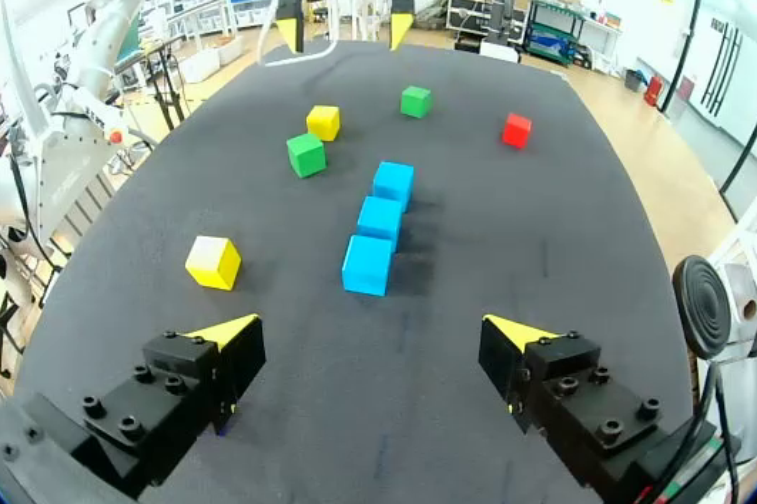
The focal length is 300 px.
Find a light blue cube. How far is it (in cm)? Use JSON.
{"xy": [368, 256], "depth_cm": 20.1}
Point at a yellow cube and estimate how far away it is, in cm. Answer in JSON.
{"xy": [213, 261], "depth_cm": 19.1}
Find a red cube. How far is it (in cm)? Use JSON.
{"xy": [518, 128], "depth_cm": 32.9}
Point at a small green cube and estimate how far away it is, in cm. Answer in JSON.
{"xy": [416, 97], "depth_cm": 36.1}
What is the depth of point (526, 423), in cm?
6.3
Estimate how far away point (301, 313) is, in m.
0.20
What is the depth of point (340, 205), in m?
0.27
